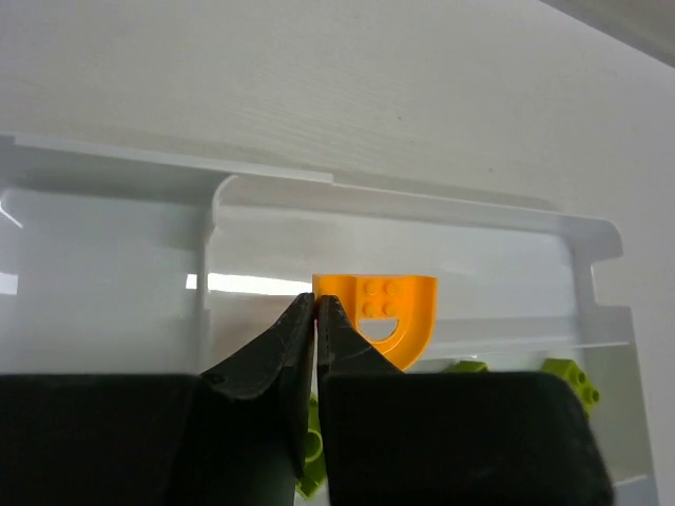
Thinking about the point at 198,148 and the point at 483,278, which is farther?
the point at 483,278

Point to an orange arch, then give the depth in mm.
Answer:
(385, 306), 155 mm

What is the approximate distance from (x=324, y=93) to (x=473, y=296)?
151mm

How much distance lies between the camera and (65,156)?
0.146m

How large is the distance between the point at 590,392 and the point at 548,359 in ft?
0.095

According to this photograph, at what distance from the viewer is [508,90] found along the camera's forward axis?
0.301 m

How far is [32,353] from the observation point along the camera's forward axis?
162mm

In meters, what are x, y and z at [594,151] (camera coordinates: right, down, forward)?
(0.207, -0.087, 0.332)

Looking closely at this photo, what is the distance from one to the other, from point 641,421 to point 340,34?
0.992 ft

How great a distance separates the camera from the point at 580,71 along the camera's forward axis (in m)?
0.341

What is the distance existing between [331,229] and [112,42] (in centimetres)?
13.8

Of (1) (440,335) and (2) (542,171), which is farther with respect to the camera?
(2) (542,171)

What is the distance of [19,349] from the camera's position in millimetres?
160

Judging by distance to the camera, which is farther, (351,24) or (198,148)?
(351,24)

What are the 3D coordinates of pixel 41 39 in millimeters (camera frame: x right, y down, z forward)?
(-133, -98, 182)

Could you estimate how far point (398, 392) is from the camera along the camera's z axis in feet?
0.108

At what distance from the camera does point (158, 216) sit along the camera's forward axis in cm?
18.8

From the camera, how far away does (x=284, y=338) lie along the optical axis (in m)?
0.099
